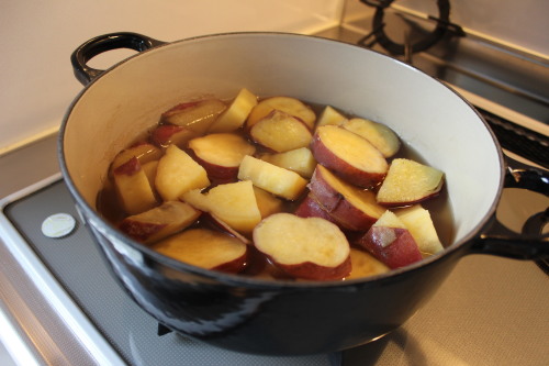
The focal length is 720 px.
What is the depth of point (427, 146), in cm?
52.1
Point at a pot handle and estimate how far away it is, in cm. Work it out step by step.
Location: (105, 46)
Opposite edges: (73, 65), (165, 42)
Size in pixels = sqrt((165 - 73)**2 + (65 - 42)**2) = 95 px
Actual size ~ 6.1 cm
Distance from the camera = focal length * actual size / size in pixels = 720 * 6.1 / 95 = 46.2 cm
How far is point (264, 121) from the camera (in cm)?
52.9
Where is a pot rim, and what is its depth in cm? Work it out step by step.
Location: (251, 279)
Opposite edges: (60, 164), (492, 213)
Size in pixels = sqrt((492 - 60)**2 + (213 - 164)**2) = 435 px
Actual size ~ 19.6 cm
Distance from the camera = focal length * actual size / size in pixels = 720 * 19.6 / 435 = 32.4 cm
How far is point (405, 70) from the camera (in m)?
0.505
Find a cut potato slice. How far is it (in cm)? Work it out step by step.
Location: (304, 246)
Opposite edges: (255, 229), (350, 265)
Size in pixels = sqrt((350 - 255)**2 + (265 - 229)**2) = 102 px
Actual size ~ 5.8 cm
Distance from the camera = focal length * actual size / size in pixels = 720 * 5.8 / 102 = 40.9 cm
